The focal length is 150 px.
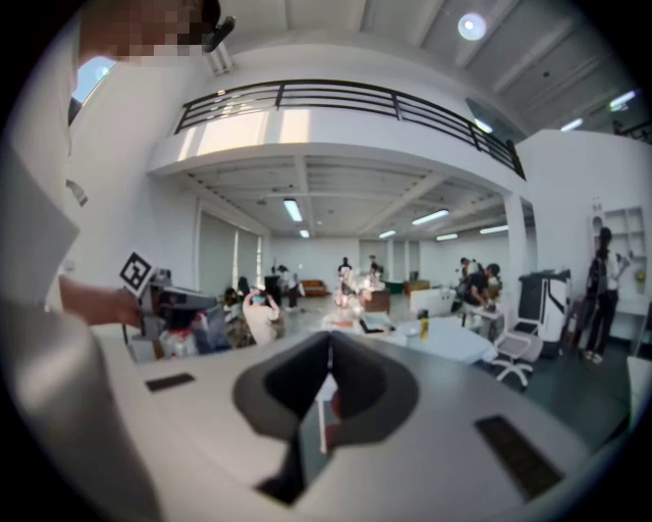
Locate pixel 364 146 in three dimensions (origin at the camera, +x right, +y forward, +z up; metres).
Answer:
(0.317, 1.278, 1.057)

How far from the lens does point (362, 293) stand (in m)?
4.211

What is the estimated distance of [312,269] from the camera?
538.3cm

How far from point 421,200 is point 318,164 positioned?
2.364 meters

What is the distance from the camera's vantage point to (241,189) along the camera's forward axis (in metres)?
2.562

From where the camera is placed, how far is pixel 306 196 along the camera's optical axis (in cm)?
276.7

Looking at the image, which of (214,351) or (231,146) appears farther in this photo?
(214,351)

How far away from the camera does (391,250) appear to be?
17.485 feet

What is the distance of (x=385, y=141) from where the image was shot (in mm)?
1290

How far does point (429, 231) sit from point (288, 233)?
5.197m

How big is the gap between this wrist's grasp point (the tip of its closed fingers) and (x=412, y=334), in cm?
115.0

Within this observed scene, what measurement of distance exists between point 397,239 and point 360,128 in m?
4.675

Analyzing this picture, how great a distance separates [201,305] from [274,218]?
492.9 cm

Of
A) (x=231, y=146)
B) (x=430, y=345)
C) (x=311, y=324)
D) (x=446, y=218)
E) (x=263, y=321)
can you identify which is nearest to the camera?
(x=430, y=345)

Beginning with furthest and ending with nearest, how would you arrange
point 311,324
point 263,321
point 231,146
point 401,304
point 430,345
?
point 401,304 > point 311,324 > point 263,321 > point 231,146 > point 430,345

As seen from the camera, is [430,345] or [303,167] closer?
[430,345]

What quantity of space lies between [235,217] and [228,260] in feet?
3.816

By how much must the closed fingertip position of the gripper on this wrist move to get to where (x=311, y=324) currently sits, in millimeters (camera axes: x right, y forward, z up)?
(-483, 3448, -1632)

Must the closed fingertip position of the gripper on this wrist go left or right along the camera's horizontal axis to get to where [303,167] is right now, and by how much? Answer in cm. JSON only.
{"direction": "left", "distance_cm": 33.4}

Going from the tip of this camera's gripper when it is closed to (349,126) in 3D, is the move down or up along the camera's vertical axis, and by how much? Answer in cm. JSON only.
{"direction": "up", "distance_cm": 134.9}

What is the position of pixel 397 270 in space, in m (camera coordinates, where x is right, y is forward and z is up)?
(2.409, 5.280, -0.530)

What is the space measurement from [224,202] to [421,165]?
12.429 ft

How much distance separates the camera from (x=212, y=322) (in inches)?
77.04

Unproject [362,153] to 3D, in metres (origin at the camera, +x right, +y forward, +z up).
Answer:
(0.317, 1.389, 1.054)

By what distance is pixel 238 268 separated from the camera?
424.0 centimetres

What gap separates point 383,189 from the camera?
2.724 meters

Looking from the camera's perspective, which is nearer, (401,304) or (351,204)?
(351,204)
